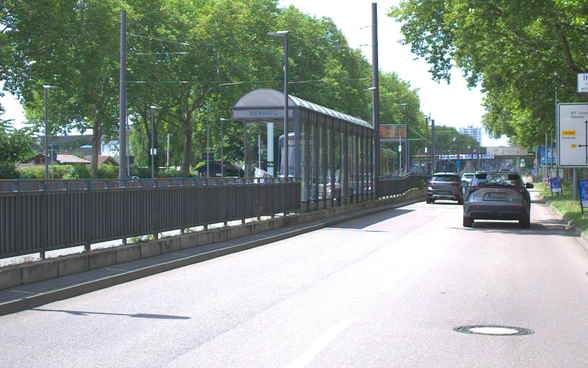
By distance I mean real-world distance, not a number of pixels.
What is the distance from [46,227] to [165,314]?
2.43 m

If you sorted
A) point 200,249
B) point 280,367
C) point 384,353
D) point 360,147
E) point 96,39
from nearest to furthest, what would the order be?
point 280,367 → point 384,353 → point 200,249 → point 360,147 → point 96,39

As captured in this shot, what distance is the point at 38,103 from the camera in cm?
7004

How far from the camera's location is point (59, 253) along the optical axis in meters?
13.6

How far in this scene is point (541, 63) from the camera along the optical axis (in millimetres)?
70146

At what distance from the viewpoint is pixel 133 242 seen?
1604 centimetres

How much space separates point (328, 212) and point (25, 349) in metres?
22.2

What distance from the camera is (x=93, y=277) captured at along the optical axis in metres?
13.9

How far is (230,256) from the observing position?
1889 centimetres

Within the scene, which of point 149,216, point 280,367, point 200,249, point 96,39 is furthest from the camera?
point 96,39

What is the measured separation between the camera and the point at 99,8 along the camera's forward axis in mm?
62833

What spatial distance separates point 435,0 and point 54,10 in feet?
70.0

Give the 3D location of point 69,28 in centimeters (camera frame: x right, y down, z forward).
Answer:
(-1282, -881, 6329)

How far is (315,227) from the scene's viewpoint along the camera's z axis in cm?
2685

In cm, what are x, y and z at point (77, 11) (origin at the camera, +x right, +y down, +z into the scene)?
(-1306, -1031, 6667)

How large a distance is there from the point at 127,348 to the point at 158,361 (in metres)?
0.68

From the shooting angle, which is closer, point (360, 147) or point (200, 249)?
point (200, 249)

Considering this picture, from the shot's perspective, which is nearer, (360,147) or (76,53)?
(360,147)

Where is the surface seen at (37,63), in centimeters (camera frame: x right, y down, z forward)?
(-1467, -686, 6335)

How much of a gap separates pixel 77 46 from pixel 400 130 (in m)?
19.0

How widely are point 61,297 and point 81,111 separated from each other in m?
65.5

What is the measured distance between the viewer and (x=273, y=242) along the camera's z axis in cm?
2208

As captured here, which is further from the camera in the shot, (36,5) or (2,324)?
(36,5)
